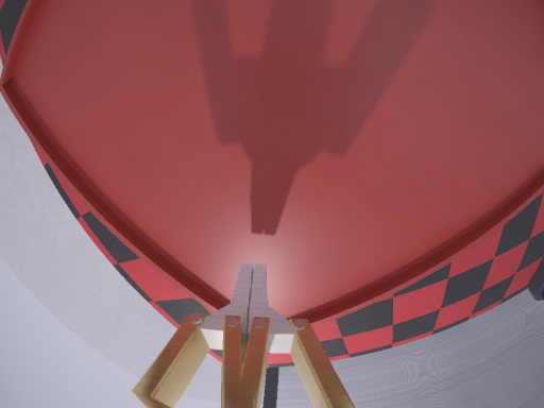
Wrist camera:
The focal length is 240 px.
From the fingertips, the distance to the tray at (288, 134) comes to 73 millimeters.
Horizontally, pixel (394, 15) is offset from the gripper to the right.
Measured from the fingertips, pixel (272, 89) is 90 millimeters away.
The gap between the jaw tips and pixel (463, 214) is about 129 millimeters.
